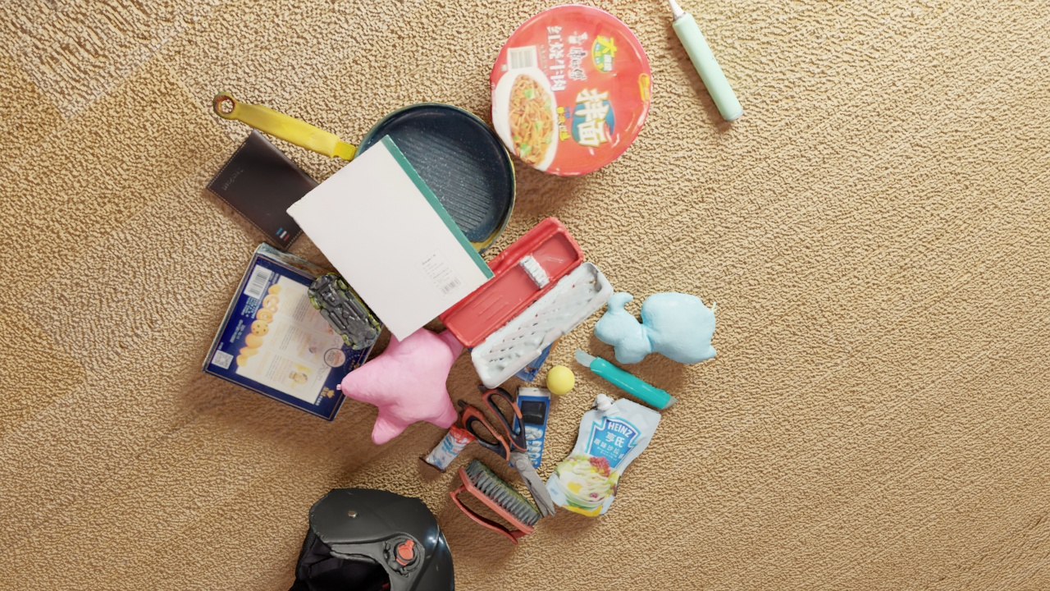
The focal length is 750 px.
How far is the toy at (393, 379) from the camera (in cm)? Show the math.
Endpoints: (338, 387), (446, 387)
Actual span ≈ 14.2 cm
Span in the image = 446 - 338 = 108 px
Distance from the camera = focal length · actual span / span in the image = 750 · 14.2 / 108 = 98.6 cm
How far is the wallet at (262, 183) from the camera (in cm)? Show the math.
Endpoints: (221, 168), (300, 233)
Actual span ≈ 12.6 cm
Span in the image = √((300 - 221)² + (233 - 168)²) = 102 px
Distance from the camera = focal length · actual span / span in the image = 750 · 12.6 / 102 = 92.6 cm
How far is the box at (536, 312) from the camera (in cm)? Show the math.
Endpoints: (461, 344), (581, 250)
Actual span ≈ 19.4 cm
Span in the image = √((581 - 461)² + (344 - 250)²) = 152 px
Distance from the camera = focal length · actual span / span in the image = 750 · 19.4 / 152 = 95.7 cm
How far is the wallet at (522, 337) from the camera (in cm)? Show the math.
Endpoints: (556, 286), (484, 385)
Actual span ≈ 16.4 cm
Span in the image = √((556 - 484)² + (385 - 286)²) = 122 px
Distance from the camera = focal length · actual span / span in the image = 750 · 16.4 / 122 = 100.8 cm
